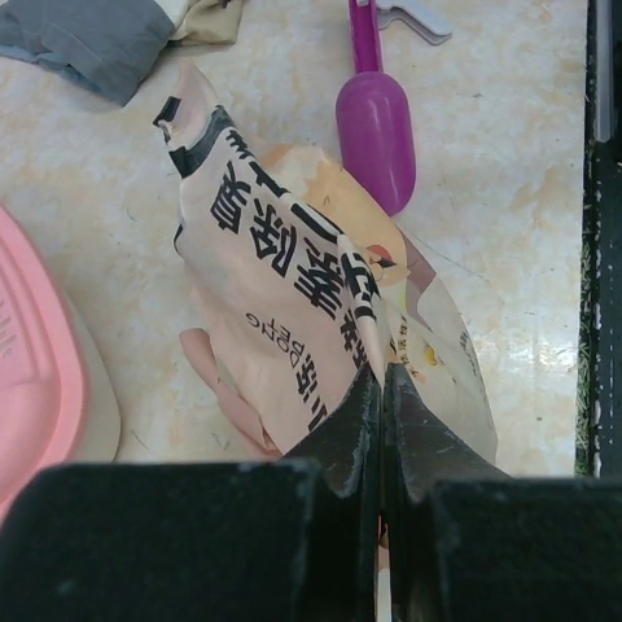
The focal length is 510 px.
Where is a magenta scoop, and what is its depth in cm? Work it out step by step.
Position in the image: (371, 104)
Endpoints: (335, 112), (407, 103)
Apparent span = sqrt((407 - 335)^2 + (112 - 103)^2) = 73 px
Physical span: about 5.6 cm
Distance = focal length * physical span / apparent span = 510 * 5.6 / 73 = 39.1 cm
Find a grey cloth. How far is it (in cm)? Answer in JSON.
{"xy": [100, 44], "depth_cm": 44.2}
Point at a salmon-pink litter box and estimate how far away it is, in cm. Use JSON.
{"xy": [40, 408], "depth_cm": 26.3}
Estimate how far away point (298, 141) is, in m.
0.426
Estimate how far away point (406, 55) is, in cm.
44.6
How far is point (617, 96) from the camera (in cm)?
38.4
